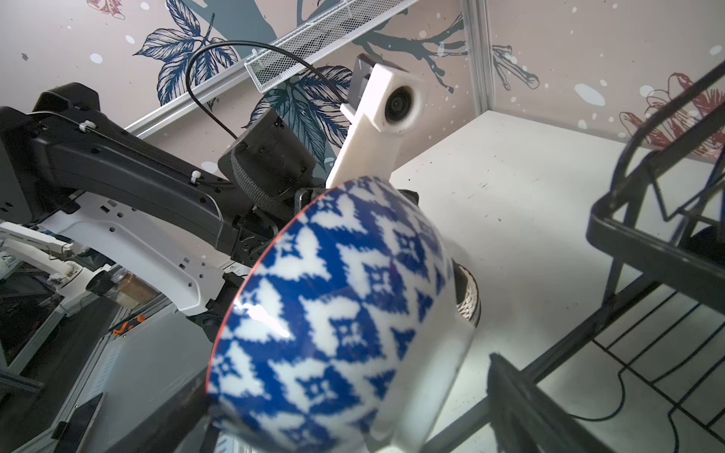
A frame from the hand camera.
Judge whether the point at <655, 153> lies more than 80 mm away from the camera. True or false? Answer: true
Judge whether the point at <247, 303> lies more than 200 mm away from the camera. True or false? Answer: false
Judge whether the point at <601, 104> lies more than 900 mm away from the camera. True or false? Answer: false
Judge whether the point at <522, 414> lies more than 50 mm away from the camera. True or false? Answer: true
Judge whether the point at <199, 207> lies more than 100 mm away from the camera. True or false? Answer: true
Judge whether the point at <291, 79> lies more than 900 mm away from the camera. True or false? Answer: false
